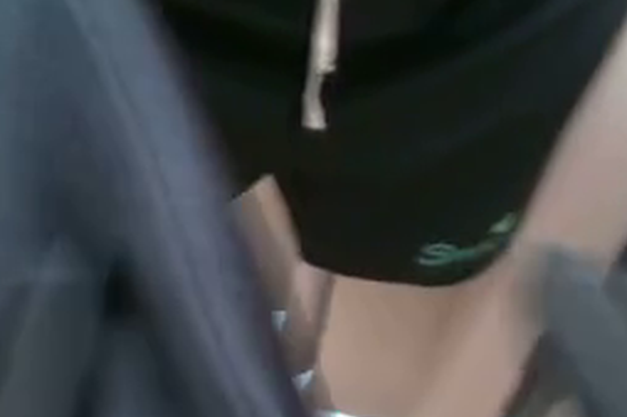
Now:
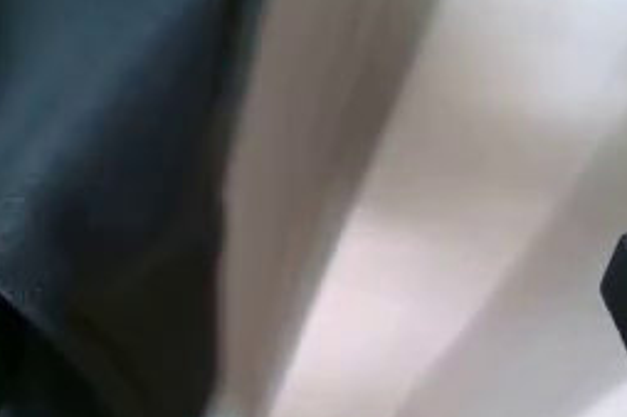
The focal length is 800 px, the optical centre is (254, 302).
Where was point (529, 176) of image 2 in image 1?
out of view
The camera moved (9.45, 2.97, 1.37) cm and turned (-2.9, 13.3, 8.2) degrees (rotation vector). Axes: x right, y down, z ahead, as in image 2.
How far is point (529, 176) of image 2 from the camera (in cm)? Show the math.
Match in image 1: out of view, so can't triangulate
Estimated depth ≈ 57.9 cm
